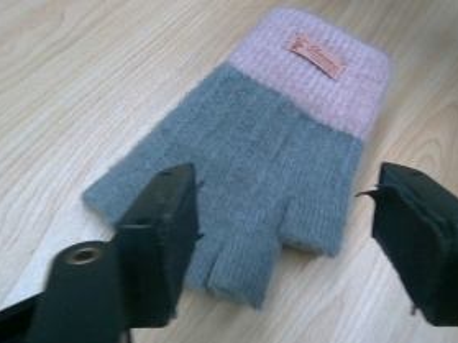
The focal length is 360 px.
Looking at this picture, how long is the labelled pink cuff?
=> 8.1 cm
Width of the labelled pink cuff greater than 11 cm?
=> no
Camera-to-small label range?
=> 18.7 cm
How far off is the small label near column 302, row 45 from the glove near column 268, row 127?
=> 4.6 cm
